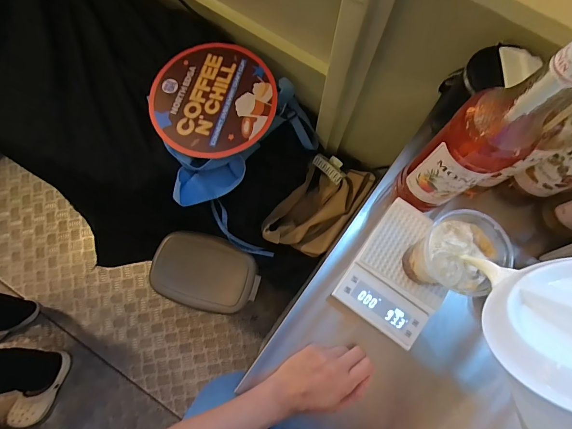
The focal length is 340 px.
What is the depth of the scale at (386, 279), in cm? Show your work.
Edge pixels: (433, 221), (363, 319)
Actual span ~ 17.5 cm
Apparent span = sqrt((433 - 363)**2 + (319 - 221)**2) = 120 px
Depth = focal length * actual span / apparent span = 340 * 17.5 / 120 = 49.6 cm
